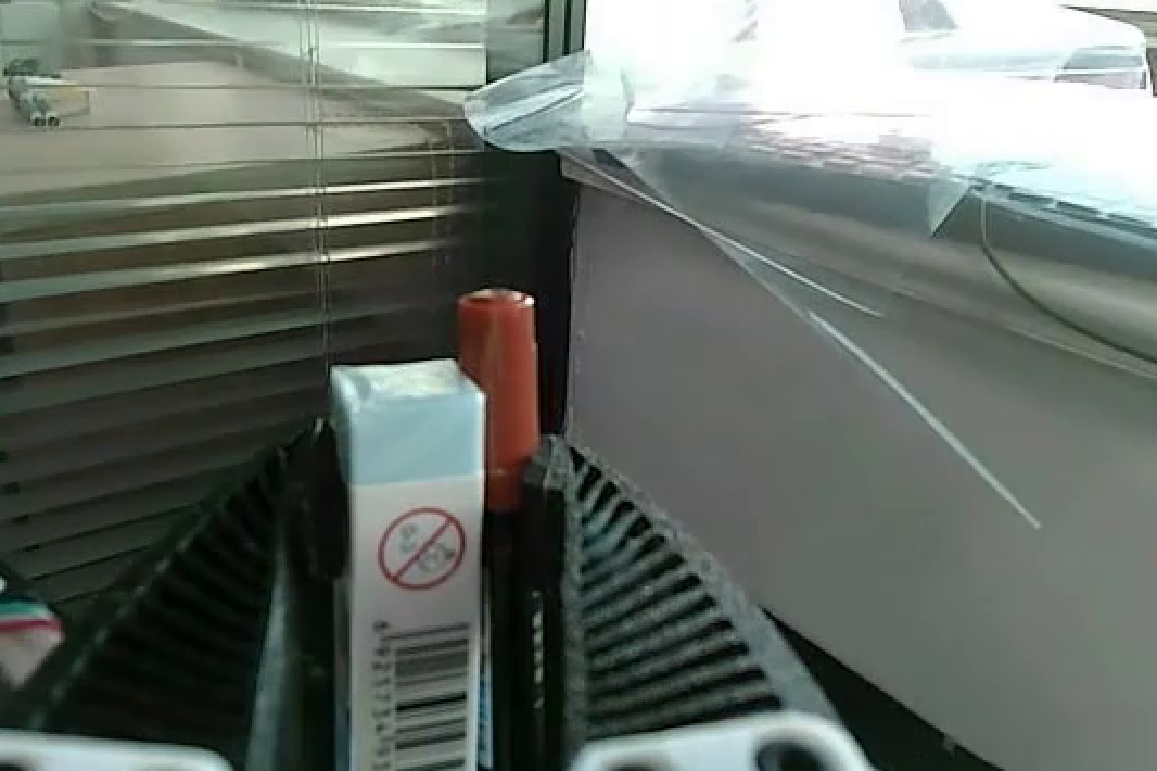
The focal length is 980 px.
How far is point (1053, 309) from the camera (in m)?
0.391
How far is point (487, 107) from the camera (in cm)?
52.2
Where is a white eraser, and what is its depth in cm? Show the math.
Position in the image: (407, 422)
Endpoints: (337, 595), (478, 595)
Span in the image = 478 − 337 = 141 px
Actual span ≈ 1.7 cm
Distance from the camera = focal length × actual span ÷ span in the image = 980 × 1.7 ÷ 141 = 11.8 cm
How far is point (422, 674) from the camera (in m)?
0.120
